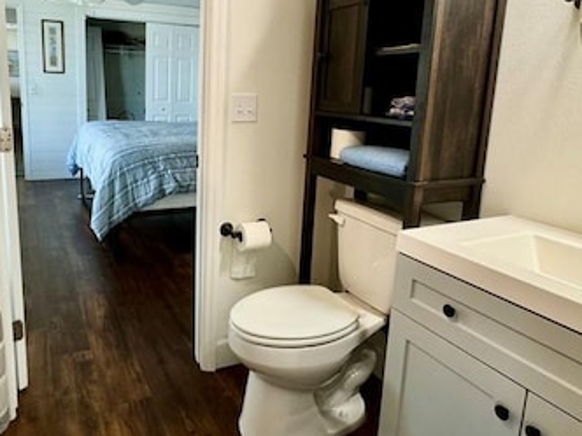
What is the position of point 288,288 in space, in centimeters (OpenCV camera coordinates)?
(-3, 26, 177)

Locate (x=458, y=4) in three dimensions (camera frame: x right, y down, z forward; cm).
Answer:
(48, -64, 130)

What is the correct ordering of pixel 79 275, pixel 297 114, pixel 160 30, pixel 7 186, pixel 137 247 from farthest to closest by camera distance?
pixel 160 30, pixel 137 247, pixel 79 275, pixel 297 114, pixel 7 186

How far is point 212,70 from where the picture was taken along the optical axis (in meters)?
1.62

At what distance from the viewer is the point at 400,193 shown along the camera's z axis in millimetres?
1441

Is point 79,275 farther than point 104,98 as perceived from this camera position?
No

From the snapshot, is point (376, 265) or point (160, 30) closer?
point (376, 265)

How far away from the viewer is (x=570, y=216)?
1.37 meters

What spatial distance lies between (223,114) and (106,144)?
2.03m

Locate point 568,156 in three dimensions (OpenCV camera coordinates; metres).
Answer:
(0.76, -0.19, 1.35)

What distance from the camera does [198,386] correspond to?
192 cm

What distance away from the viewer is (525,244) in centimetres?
133

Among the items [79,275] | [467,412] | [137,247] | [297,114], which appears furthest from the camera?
[137,247]

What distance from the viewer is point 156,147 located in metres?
3.13

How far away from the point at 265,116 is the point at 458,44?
773 mm

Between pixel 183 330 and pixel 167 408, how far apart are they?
557 millimetres

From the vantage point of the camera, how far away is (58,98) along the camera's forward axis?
486 cm

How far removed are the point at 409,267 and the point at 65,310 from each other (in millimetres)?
1956

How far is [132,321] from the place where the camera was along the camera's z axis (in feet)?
7.65

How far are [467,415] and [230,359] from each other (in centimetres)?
116

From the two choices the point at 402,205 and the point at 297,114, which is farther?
the point at 297,114

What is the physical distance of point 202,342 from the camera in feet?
6.51

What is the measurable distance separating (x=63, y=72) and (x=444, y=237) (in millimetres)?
5114
